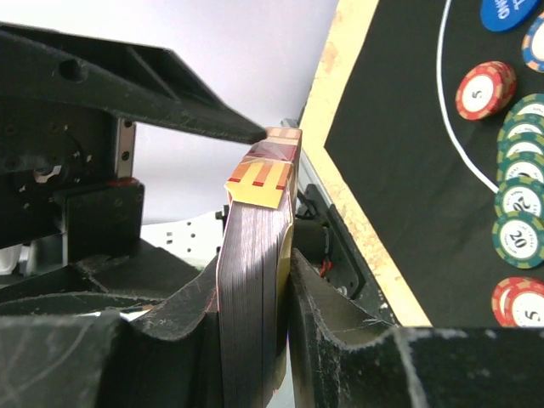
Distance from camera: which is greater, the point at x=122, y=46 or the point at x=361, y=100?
It would be the point at x=361, y=100.
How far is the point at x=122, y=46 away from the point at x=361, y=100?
The distance is about 13.8 inches.
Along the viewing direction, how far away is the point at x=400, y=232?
Maybe 15.0 inches.
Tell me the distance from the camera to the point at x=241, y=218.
It's 4.4 inches away.
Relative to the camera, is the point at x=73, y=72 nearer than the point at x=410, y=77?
Yes.
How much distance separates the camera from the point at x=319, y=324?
2.9 inches.
